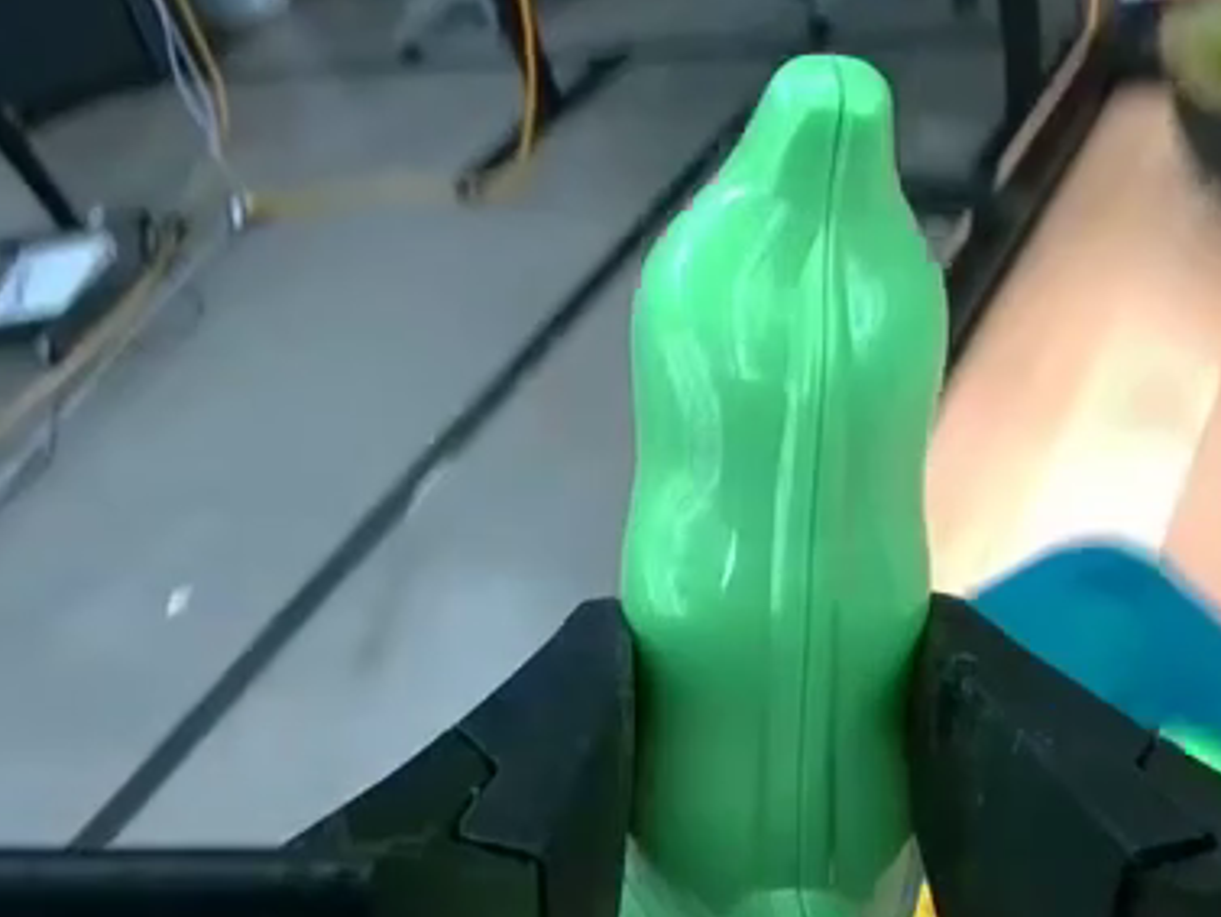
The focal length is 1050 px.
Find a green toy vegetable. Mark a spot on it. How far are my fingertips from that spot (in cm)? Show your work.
Where the fingertips would meet: pixel (774, 651), depth ≈ 11.0 cm
Green toy vegetable: pixel (785, 490), depth ≈ 9.1 cm
Forward = object depth − fingertip depth = 9.1 − 11.0 = -1.9 cm
Right of the fingertips ≈ -0.1 cm
Down from the fingertips ≈ -1.7 cm
Distance = √(forward² + right² + down²) = √((-1.9)² + (-0.1)² + (-1.7)²) = 2.6 cm
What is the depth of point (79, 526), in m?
2.100
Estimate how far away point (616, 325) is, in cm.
205.6
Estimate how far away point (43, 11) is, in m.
3.558
